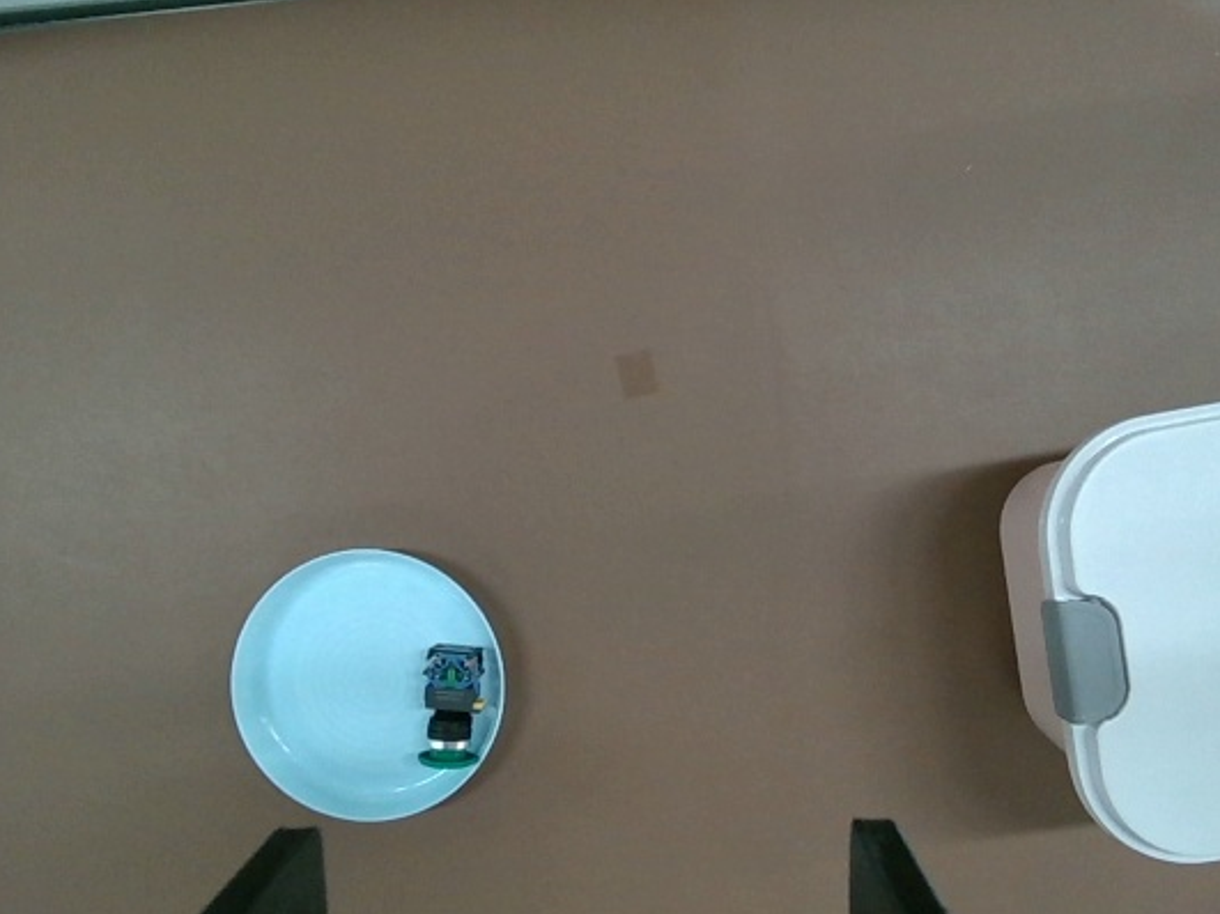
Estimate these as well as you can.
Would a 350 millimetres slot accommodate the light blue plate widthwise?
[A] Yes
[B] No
A
